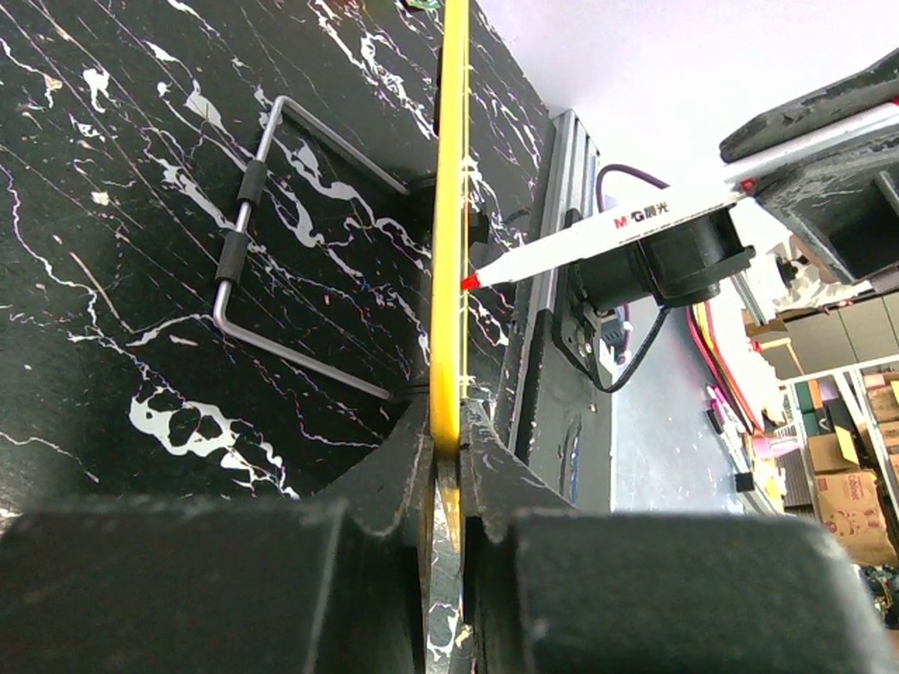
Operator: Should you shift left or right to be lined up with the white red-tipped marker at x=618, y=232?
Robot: Right.
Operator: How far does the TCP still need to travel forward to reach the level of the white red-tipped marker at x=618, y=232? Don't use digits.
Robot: Four centimetres.
